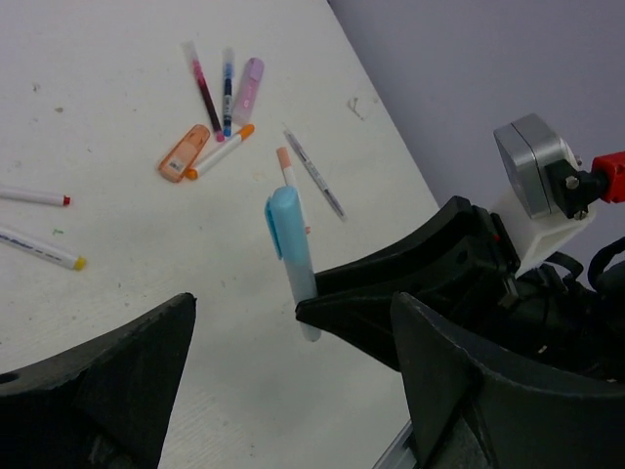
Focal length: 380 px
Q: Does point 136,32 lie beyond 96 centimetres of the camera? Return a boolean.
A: false
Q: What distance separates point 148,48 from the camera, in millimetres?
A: Point 148,48 sits about 450 millimetres away.
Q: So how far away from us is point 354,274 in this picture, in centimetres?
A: Looks like 25.7 centimetres.
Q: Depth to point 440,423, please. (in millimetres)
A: Depth: 99 millimetres.
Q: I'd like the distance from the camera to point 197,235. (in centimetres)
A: Roughly 40.7 centimetres.
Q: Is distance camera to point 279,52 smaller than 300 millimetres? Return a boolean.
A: false
